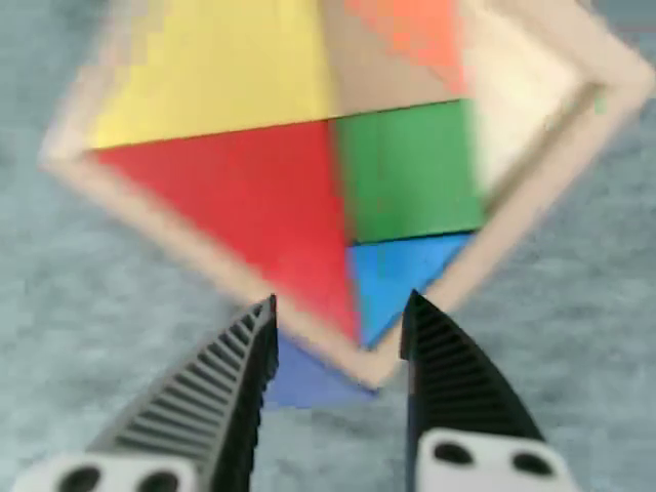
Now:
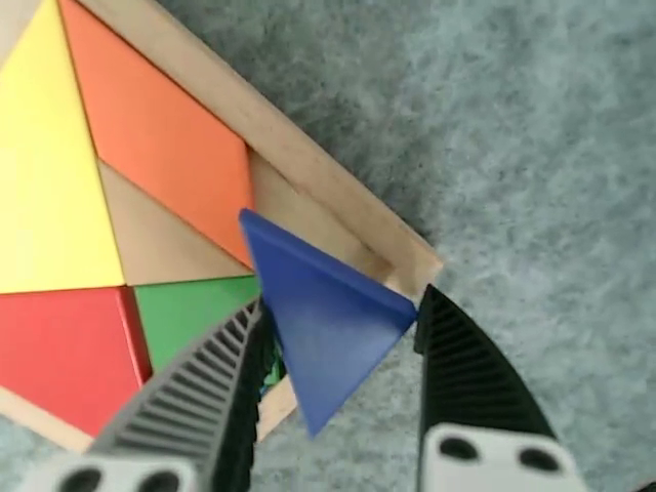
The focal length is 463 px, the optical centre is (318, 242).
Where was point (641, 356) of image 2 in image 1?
out of view
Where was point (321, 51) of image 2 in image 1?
out of view
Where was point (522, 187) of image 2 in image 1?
out of view
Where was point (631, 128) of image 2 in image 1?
out of view
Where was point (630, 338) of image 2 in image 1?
out of view
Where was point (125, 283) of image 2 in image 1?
[327, 115]
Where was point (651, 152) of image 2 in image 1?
out of view
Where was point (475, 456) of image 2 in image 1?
on the gripper
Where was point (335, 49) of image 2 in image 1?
out of view
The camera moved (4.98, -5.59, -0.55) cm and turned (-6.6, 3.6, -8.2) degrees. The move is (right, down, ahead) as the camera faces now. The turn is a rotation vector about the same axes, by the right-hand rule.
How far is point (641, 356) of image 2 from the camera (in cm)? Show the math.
In image 1: out of view, so can't triangulate
Depth by eye ≈ 13.7 cm
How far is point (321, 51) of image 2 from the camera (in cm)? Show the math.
In image 1: out of view, so can't triangulate
Depth by eye ≈ 10.1 cm
